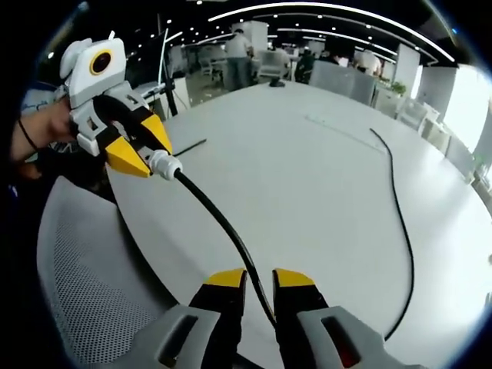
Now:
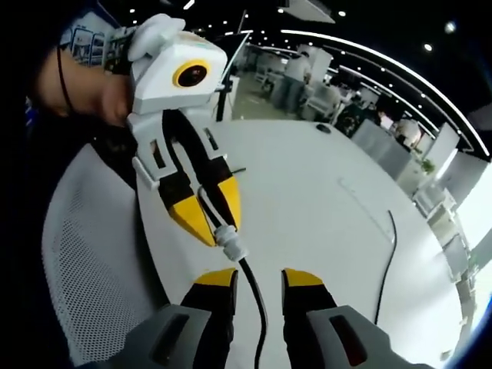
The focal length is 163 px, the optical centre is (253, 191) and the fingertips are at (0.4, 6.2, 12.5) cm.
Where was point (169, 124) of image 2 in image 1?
[99, 106]
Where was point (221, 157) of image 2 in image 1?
[141, 107]
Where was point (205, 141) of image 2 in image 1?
[127, 102]
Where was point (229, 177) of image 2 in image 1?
[151, 115]
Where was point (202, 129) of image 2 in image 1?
[124, 96]
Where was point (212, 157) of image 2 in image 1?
[133, 109]
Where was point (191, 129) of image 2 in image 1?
[115, 100]
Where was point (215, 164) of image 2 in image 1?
[137, 112]
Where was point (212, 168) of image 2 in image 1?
[134, 117]
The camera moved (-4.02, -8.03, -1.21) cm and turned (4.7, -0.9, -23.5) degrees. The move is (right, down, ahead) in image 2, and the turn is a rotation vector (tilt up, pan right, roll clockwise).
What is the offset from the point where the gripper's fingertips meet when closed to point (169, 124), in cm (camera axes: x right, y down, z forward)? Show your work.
Same point in image 1: (99, 106)
Lens distortion: too large to triangulate
Estimated depth ~ 13.1 cm
Right of the camera ~ -8.0 cm
Down from the camera ~ -6.4 cm
From the fingertips = (right, down, depth) - fingertips = (-8.0, -6.4, 13.1) - (0.4, 6.2, 12.5) = (-8.4, -12.6, 0.6) cm
Would the fingertips close on that exact spot? no
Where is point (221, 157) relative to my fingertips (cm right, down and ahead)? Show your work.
Same point in image 1: (141, 107)
Lens distortion: too large to triangulate
Estimated depth ~ 14.0 cm
Right of the camera ~ -2.9 cm
Down from the camera ~ -2.9 cm
From the fingertips = (right, down, depth) - fingertips = (-2.9, -2.9, 14.0) - (0.4, 6.2, 12.5) = (-3.3, -9.1, 1.5) cm
Would the fingertips close on that exact spot? no
